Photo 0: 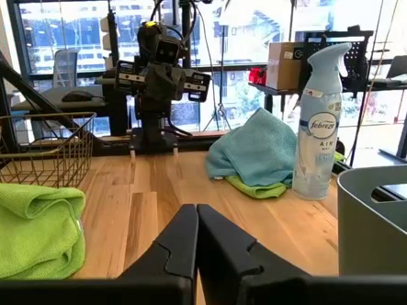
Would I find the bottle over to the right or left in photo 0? right
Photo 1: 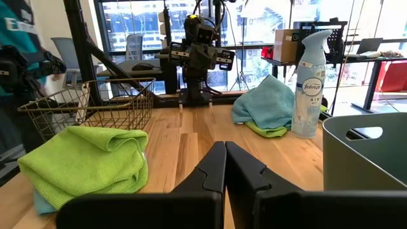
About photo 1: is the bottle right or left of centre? right
